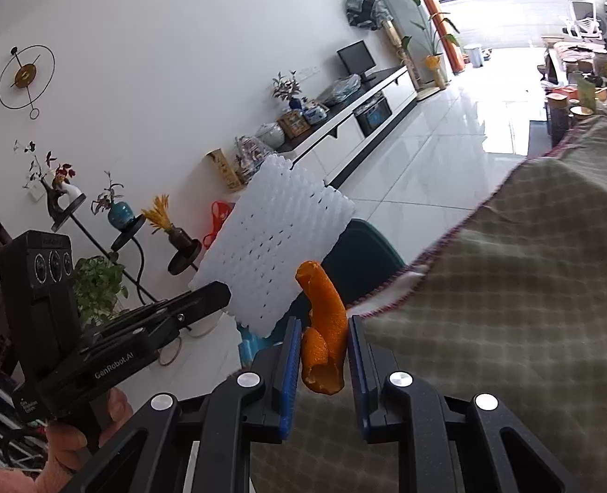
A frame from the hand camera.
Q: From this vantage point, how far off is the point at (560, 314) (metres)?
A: Around 0.10 m.
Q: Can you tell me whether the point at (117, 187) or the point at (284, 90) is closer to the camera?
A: The point at (117, 187).
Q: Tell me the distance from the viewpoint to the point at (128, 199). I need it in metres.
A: Around 1.39 m.
